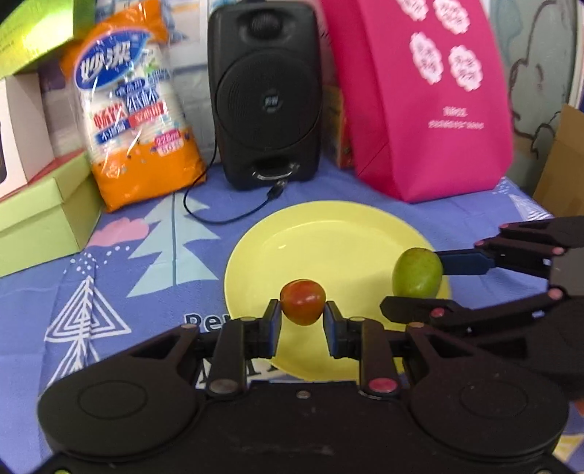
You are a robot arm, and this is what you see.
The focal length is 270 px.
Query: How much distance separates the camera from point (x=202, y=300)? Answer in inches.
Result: 8in, roughly.
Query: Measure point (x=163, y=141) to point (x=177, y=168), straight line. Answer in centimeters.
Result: roughly 4cm
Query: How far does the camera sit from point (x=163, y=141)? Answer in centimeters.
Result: It's about 28cm away.
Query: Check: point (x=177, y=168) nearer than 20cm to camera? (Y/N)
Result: N
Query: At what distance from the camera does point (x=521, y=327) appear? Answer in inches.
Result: 3in, roughly.
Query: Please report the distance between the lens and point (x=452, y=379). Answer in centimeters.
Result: It's 6cm away.
